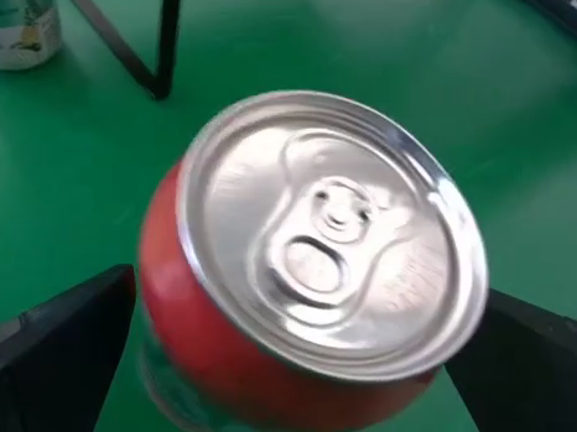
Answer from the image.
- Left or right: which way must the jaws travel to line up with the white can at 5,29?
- Left.
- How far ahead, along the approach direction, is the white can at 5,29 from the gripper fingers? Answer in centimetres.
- About 12.2 centimetres.
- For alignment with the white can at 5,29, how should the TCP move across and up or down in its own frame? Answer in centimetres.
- 12.9 centimetres to the left, 7.4 centimetres up.
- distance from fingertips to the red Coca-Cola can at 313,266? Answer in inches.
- About 1.5 inches.
